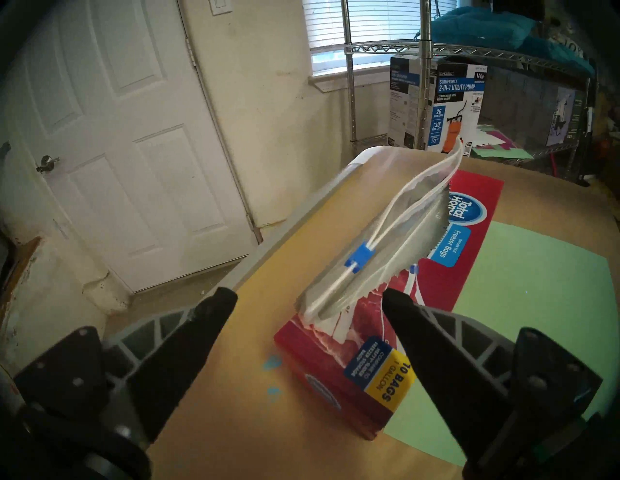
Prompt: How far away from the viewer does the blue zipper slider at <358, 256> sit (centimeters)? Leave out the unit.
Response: 11.3

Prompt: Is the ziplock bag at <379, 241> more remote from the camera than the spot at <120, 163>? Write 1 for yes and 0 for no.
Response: 0

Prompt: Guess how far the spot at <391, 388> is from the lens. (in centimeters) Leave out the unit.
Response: 10.9

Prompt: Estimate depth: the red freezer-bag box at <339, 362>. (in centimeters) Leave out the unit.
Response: 12.3

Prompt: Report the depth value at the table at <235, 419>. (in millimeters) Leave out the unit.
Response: 156

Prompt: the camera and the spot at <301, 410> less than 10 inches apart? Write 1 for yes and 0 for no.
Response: 1

